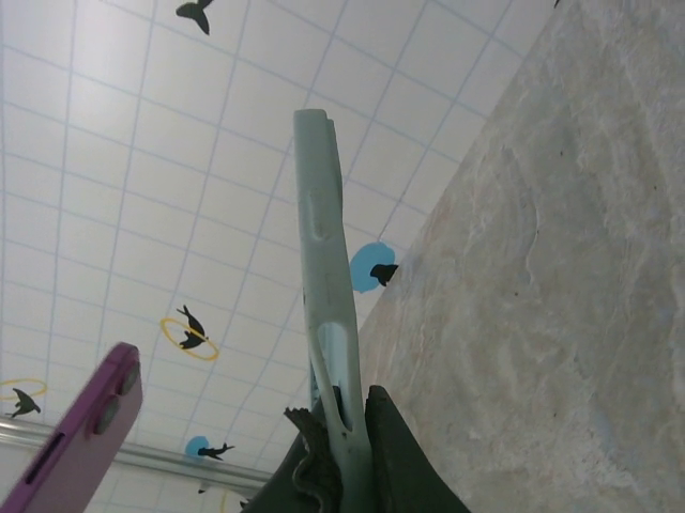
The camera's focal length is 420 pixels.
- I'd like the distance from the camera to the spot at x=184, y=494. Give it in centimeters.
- 80.9 cm.
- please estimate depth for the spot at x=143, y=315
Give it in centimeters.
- 64.3 cm.
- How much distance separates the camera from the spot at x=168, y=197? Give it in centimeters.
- 53.7 cm.
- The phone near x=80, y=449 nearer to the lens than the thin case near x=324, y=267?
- Nope.
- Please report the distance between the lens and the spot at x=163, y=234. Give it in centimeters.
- 56.6 cm.
